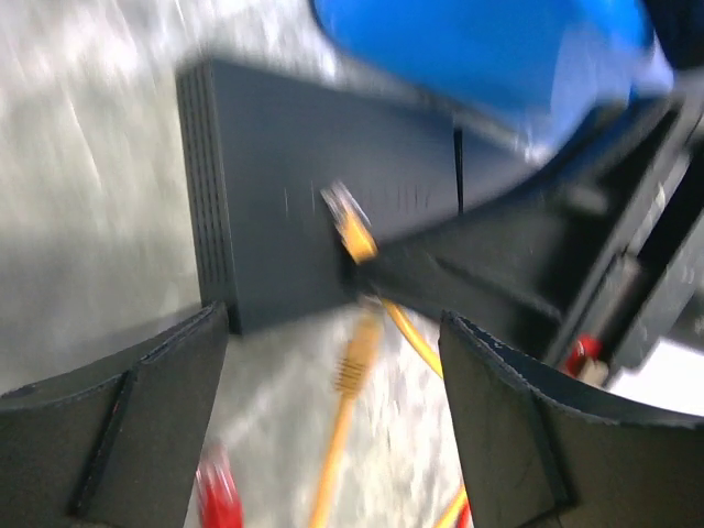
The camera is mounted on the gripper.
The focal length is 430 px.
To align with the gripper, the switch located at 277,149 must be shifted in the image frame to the right.
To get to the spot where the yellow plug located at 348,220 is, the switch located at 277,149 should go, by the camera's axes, 26 mm right, 25 mm down and 18 mm forward.
